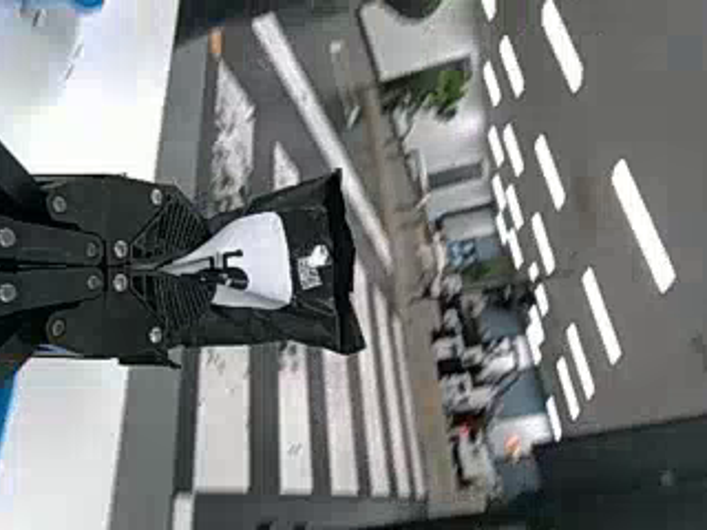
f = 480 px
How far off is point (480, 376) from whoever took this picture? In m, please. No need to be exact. About 7.8 m
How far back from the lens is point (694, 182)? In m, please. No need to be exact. About 3.1 m
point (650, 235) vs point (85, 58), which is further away Point (650, 235)
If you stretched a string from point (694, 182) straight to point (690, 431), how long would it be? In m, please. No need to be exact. About 2.5 m
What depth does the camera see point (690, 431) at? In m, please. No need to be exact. About 1.3 m
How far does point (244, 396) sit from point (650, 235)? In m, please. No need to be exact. About 3.4 m
